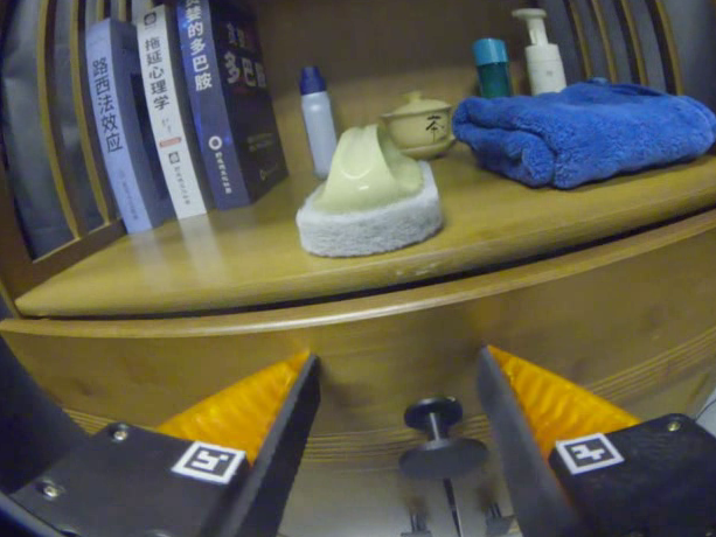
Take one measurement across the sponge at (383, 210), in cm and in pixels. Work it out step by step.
Real size ≈ 6.9 cm
Endpoints: (299, 232), (438, 197)
Apparent size = √((438 − 299)² + (232 − 197)²) = 143 px
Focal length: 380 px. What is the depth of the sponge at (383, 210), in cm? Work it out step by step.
Distance from the camera = focal length × real size ÷ apparent size = 380 × 6.9 ÷ 143 = 18.3 cm
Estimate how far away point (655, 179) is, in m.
0.201
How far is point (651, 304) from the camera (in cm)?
14.8
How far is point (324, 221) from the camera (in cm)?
17.6
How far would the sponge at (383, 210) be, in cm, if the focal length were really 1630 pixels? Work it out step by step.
Distance from the camera = focal length × real size ÷ apparent size = 1630 × 6.9 ÷ 143 = 78.7 cm
